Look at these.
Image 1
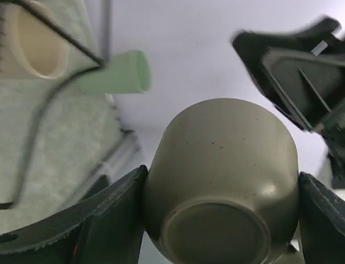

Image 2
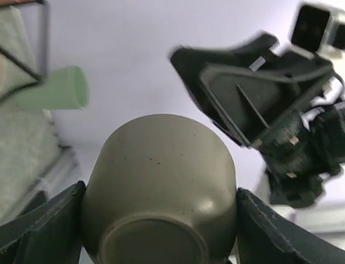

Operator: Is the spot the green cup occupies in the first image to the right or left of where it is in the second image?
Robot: Right.
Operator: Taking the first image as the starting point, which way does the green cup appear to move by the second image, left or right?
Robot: Left.
